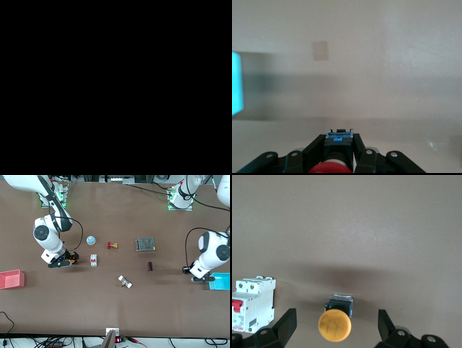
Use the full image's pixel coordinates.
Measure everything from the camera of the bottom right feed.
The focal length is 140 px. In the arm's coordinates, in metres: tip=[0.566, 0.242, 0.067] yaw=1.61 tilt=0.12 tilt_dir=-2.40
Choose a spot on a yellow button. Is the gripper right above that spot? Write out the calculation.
Yellow button: pixel (335, 325)
Spot straight below the gripper: (338, 312)
Offset right in the image ≈ -0.005 m
Offset up in the image ≈ -0.015 m
Image right, in the arm's axes = (cos(yaw), sin(yaw)) = (cos(1.61), sin(1.61)) = (-0.039, 0.999)
Image up, in the arm's axes = (-sin(yaw), cos(yaw)) = (-0.999, -0.039)
Move = offset right × image right + offset up × image up = -0.005 × (-0.039, 0.999) + (-0.015) × (-0.999, -0.039) = (0.015, -0.004) m
Target = tip + move = (0.566, 0.242) + (0.015, -0.004) = (0.581, 0.238) m
Length of the move = √(0.015² + (-0.004)²) = 0.016 m
Lined up (within 0.02 m)? 0.016 < 0.02, so yes
